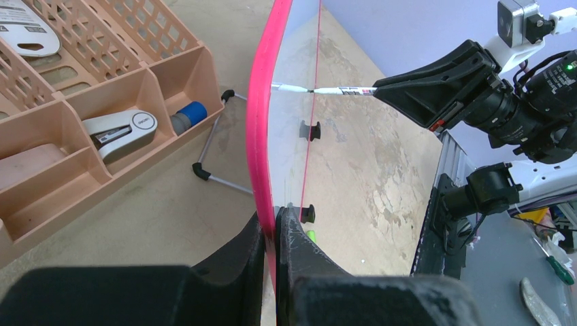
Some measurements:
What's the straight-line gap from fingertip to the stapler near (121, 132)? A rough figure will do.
0.21 metres in a straight line.
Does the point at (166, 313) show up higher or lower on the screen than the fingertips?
In the picture, the point at (166, 313) appears lower than the fingertips.
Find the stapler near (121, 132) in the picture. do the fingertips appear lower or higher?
The fingertips are lower in the picture.
